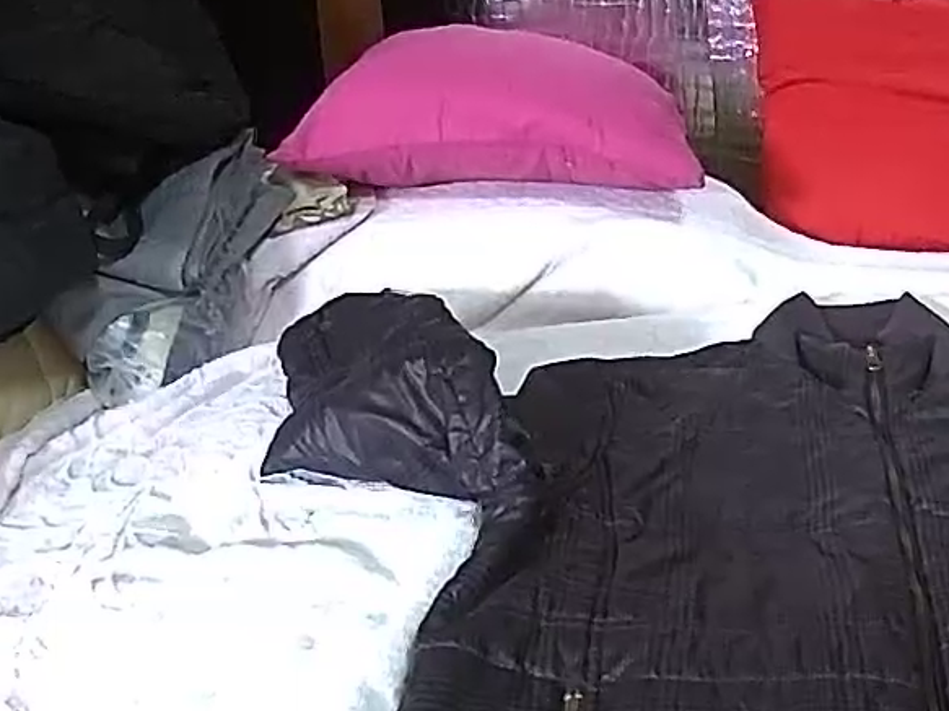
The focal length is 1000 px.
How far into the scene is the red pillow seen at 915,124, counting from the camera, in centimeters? 107.7 cm
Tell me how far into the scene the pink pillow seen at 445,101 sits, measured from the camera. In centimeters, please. 90.1 cm
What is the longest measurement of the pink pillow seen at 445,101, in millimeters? 357 mm
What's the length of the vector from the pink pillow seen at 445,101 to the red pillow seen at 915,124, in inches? 22.2 in
